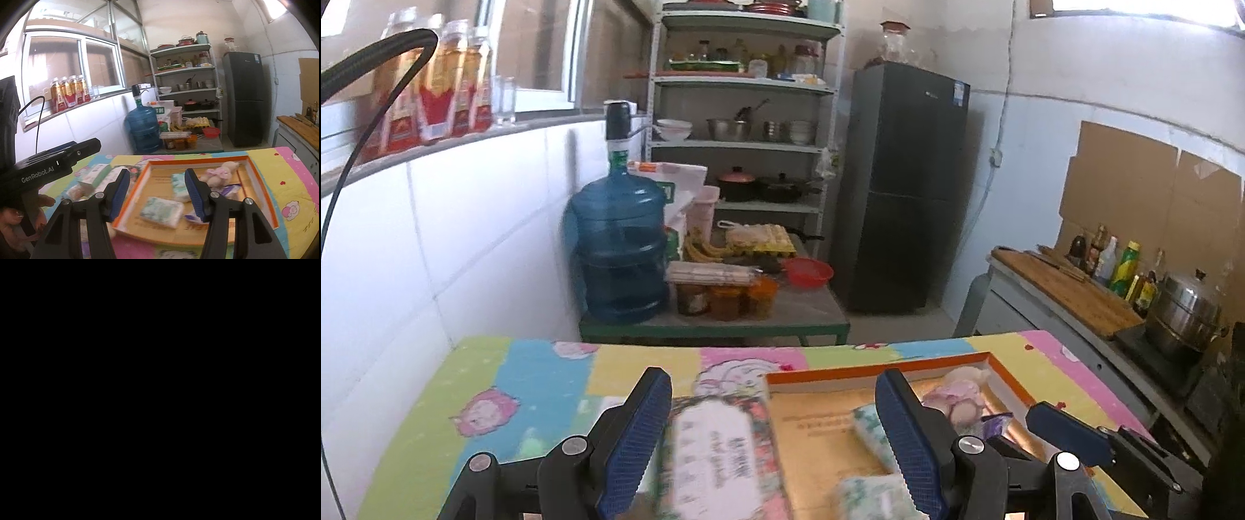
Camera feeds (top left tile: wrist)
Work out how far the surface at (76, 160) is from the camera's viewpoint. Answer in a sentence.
From the lens, the surface at (76, 160) is about 11.2 cm away.
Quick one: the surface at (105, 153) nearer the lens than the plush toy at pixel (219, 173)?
nope
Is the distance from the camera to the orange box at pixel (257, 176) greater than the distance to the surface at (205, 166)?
nope
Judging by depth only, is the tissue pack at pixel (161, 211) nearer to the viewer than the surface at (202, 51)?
yep
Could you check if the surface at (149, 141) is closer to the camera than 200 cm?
yep
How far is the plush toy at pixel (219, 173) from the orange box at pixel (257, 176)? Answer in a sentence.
The real-world distance between the plush toy at pixel (219, 173) and the orange box at pixel (257, 176) is approximately 10.9 cm.
